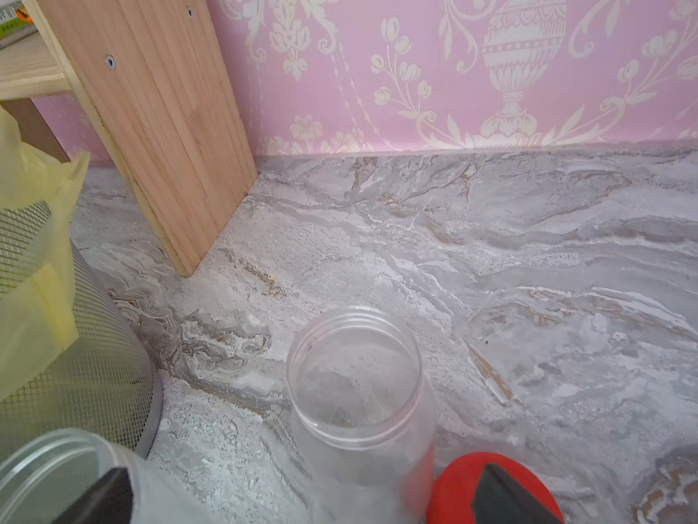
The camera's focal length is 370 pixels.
Query: Depth-wise, how much farther is the point at (x=315, y=291) than the point at (x=7, y=435)?
A. 205 mm
B. 1023 mm
C. 598 mm
D. 350 mm
Result: A.
Query: From where the camera sits, does the red lid at (x=452, y=501) lie nearer than the point at (x=542, y=33)?
A. Yes
B. No
Result: A.
Query: Check which of the point at (x=533, y=140) and the point at (x=655, y=161) is farther from the camera.
A. the point at (x=533, y=140)
B. the point at (x=655, y=161)
Result: A.
Query: Depth estimate for the point at (x=499, y=249), please.
A. 45 mm
B. 390 mm
C. 190 mm
D. 92 mm
Result: B.
Query: From this vantage point, how far off is the point at (x=234, y=357)?
A. 990 mm
B. 1712 mm
C. 332 mm
D. 573 mm
Result: C.
Query: I'm wondering how far the point at (x=234, y=357) is from the red lid at (x=452, y=501).
A. 205 mm
B. 448 mm
C. 662 mm
D. 303 mm
Result: A.
Query: How far off is the point at (x=542, y=33) from the point at (x=499, y=249)?
A. 129 mm
B. 240 mm
Result: B.
